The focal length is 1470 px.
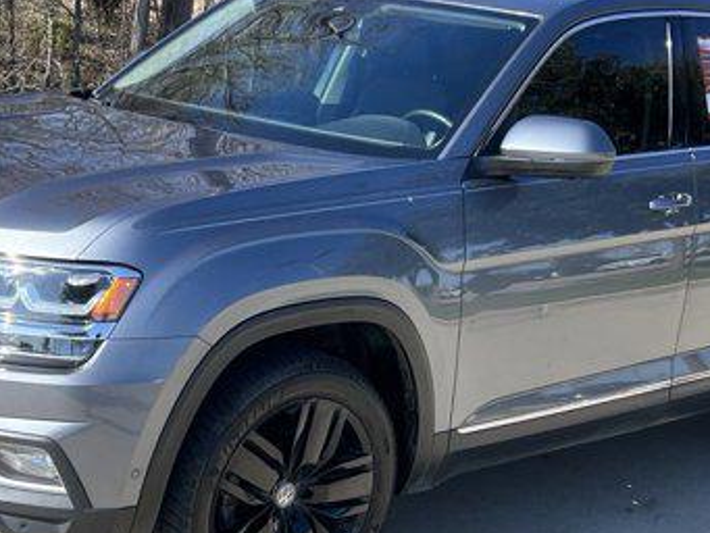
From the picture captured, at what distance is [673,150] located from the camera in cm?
513

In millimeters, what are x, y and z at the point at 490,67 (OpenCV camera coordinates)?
(424, -621, 4665)

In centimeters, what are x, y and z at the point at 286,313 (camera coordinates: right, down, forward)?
(-18, 12, 385)

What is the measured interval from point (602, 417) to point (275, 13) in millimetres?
1847

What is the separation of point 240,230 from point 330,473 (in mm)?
804

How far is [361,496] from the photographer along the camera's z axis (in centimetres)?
422

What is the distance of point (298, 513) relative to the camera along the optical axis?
162 inches

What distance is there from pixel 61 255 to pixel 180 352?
373mm

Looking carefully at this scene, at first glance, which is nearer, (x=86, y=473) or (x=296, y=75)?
(x=86, y=473)

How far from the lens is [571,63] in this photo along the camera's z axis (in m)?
4.83

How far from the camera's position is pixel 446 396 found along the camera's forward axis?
4.37 m

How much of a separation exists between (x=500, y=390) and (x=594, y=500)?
47.8 inches

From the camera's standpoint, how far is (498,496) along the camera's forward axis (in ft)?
18.0

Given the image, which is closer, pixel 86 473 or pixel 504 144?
pixel 86 473

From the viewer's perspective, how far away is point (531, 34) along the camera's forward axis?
4.73 m

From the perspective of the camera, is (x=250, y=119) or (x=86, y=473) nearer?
(x=86, y=473)

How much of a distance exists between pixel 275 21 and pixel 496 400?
1.64 m

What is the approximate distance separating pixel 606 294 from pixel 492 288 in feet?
1.86

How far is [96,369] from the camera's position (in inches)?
139

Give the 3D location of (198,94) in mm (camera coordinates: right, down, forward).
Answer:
(-530, -581, 5026)

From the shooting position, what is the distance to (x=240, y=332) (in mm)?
3741
